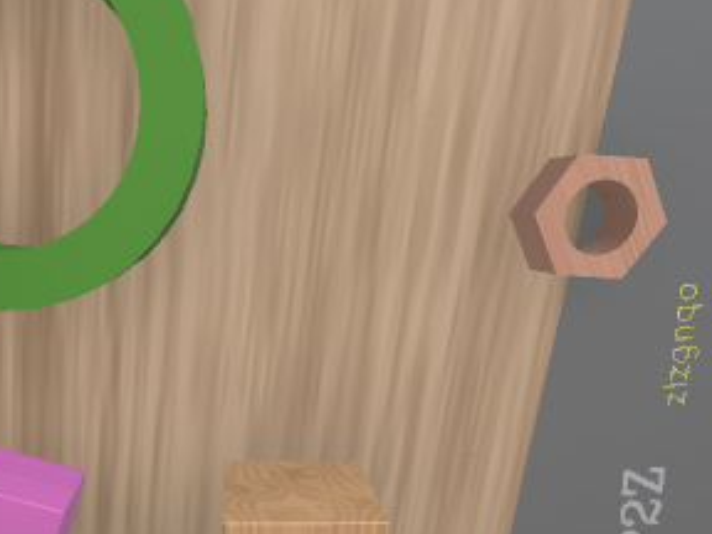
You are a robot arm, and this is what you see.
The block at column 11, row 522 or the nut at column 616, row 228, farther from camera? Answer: the nut
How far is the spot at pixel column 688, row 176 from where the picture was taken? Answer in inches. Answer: 8.7 inches
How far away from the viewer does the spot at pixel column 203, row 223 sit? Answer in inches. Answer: 7.6 inches
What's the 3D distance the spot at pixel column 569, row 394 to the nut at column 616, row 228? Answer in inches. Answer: 2.1 inches
